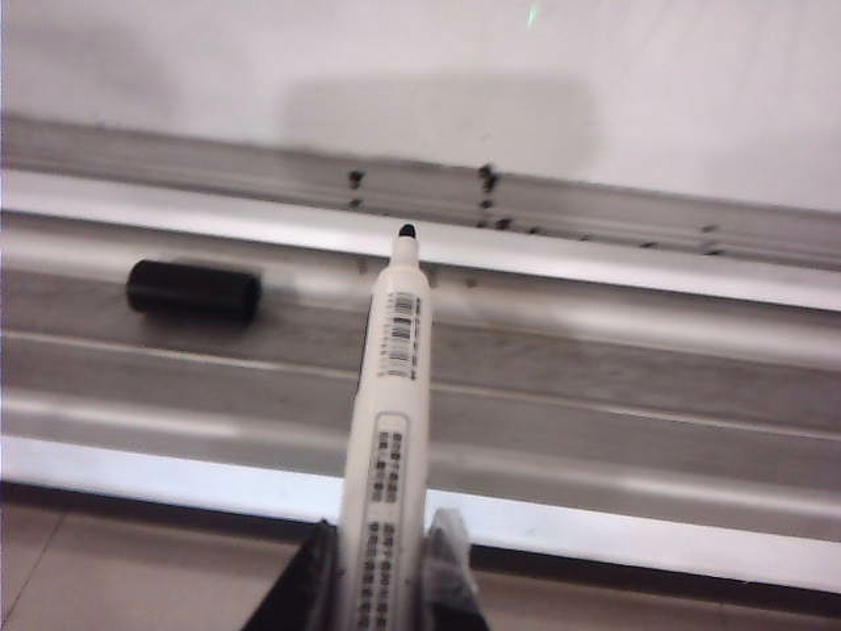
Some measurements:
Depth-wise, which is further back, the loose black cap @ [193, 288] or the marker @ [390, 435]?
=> The loose black cap.
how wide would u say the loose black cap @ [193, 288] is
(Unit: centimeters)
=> 1.5 cm.
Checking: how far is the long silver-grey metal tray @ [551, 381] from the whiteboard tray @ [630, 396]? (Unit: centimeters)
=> 2.1 cm.
